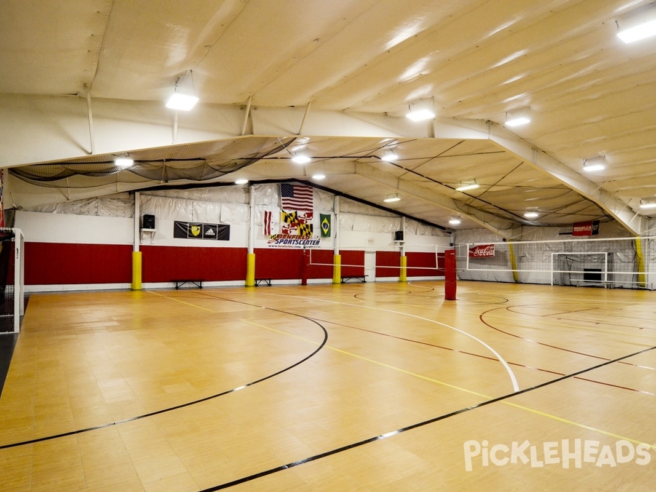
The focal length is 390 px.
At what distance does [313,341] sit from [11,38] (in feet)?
18.8

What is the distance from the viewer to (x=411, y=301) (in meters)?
13.0

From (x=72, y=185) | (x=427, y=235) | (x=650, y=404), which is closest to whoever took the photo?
(x=650, y=404)

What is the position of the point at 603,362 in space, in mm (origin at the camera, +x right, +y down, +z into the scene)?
(3667, 1554, 5365)

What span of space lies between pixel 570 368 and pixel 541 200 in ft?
49.5

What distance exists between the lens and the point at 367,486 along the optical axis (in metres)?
2.36

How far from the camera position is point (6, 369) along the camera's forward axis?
15.2 feet

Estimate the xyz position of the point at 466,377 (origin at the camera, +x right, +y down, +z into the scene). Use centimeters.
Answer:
(158, 151, 454)

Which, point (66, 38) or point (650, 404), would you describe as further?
point (66, 38)

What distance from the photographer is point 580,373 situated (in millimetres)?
4811

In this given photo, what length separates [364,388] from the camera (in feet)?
13.5

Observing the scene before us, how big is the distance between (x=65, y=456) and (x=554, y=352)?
6096 millimetres

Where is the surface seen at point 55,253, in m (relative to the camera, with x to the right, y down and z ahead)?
(-10.06, 0.28, 14.11)

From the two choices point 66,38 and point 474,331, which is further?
point 474,331

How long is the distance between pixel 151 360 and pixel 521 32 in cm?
734

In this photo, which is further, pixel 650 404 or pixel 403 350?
pixel 403 350

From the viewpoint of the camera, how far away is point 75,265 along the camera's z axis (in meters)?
14.5

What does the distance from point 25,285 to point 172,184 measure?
6.32 meters

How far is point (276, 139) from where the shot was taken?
10.6m

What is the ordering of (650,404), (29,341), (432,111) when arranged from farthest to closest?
1. (432,111)
2. (29,341)
3. (650,404)

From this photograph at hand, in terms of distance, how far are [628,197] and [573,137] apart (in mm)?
7535

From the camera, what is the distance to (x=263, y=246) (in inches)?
751

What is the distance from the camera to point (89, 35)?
4.82 metres
